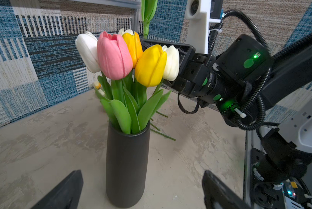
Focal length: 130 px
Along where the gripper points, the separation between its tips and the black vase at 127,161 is 3.5 in.
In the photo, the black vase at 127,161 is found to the left of the gripper.
